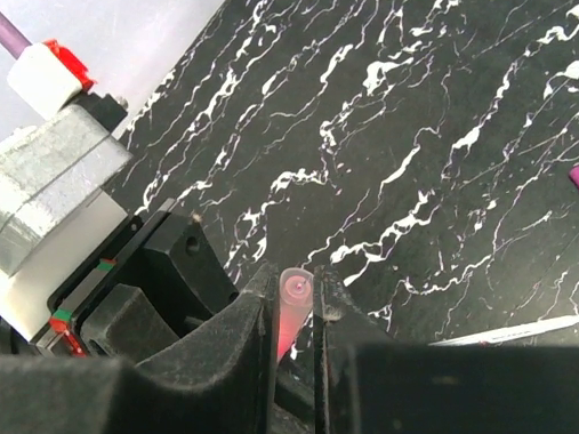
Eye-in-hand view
Operator: which one is more distant the surface at (x=283, y=424) or the surface at (x=500, y=150)
Robot: surface at (x=500, y=150)
Operator: How far away from the viewer does the surface at (x=70, y=175) sit? Report lengths in metres. Just the number.
Robot: 0.143
Operator: Estimate the true distance between the surface at (x=455, y=34) and the surface at (x=113, y=260). Report lengths in metres. Just the number.
Robot: 0.429
Operator: Which has the larger depth value, the surface at (x=113, y=260) or the surface at (x=455, y=34)?
Robot: surface at (x=455, y=34)
Operator: Camera-to-surface at (x=412, y=316) range? Report lengths in metres. Just the number.
Robot: 0.429
Operator: Find the depth of the surface at (x=185, y=163). Report lengths in metres. Just the number.
Robot: 0.601
